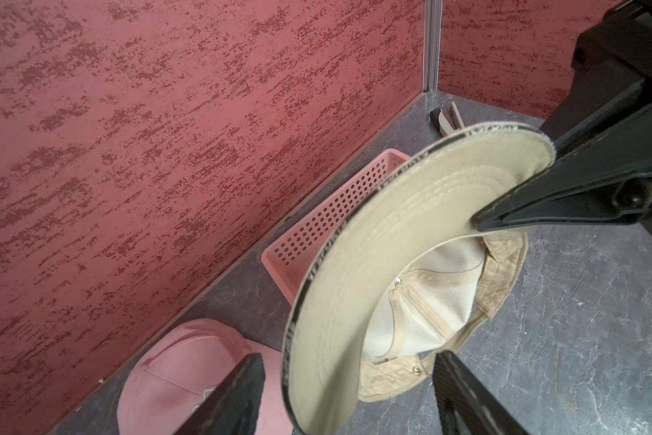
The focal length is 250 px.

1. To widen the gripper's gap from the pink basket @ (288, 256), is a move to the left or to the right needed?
right
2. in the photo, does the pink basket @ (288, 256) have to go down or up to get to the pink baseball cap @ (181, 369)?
down
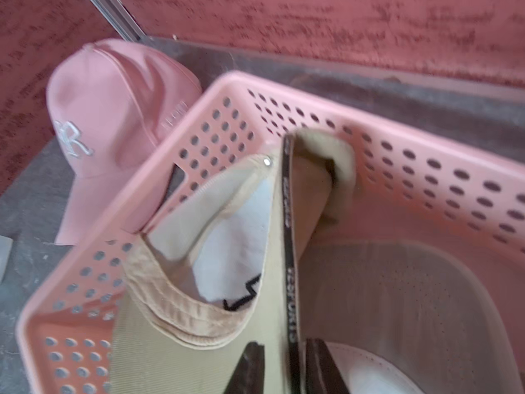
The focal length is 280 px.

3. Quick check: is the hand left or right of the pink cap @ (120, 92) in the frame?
right
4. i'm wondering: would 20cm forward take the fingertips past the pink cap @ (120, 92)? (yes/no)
No.
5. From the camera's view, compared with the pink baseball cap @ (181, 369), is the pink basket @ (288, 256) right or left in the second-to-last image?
right
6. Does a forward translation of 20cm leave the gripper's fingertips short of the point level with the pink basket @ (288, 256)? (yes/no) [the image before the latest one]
Yes.
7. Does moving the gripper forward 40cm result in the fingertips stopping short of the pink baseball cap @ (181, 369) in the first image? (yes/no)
No.
